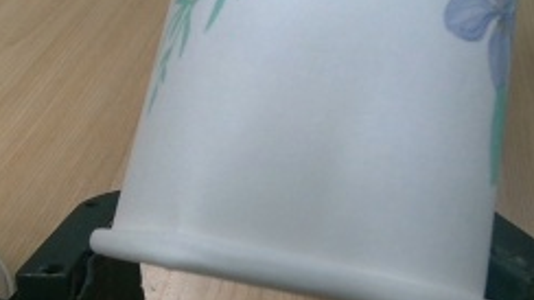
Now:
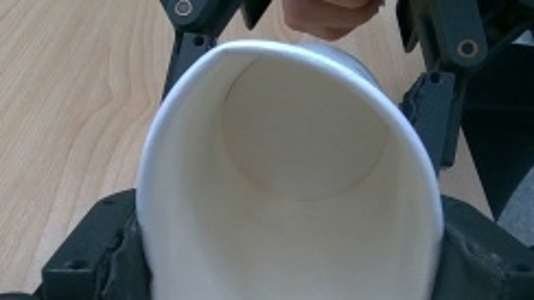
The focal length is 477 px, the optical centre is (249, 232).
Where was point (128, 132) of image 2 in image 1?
hidden
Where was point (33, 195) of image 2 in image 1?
[108, 138]
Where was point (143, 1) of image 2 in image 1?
out of view
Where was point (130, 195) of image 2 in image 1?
on the gripper
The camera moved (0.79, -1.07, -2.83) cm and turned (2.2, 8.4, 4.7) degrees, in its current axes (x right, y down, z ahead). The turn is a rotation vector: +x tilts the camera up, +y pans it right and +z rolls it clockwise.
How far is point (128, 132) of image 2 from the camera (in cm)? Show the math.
Match in image 1: hidden, so can't triangulate
Depth by eye: about 28.3 cm
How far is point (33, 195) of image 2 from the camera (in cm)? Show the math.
Match in image 1: (108, 138)
Lens distortion: small
Without the rotation = (108, 138) rotated by (-2.2, -8.4, -4.7) degrees = (22, 167)
Disparity in y = 167 - 195 = -28 px
Pixels from centre = 167 - 232 = -65 px
Depth = (focal length * move down - pixels from centre * move ahead) / disparity = (477 * (-1.07) - (-65) * (-2.83)) / (-28) = (-510.39 - 183.95) / (-28) = -694.34 / (-28) = 24.8 cm
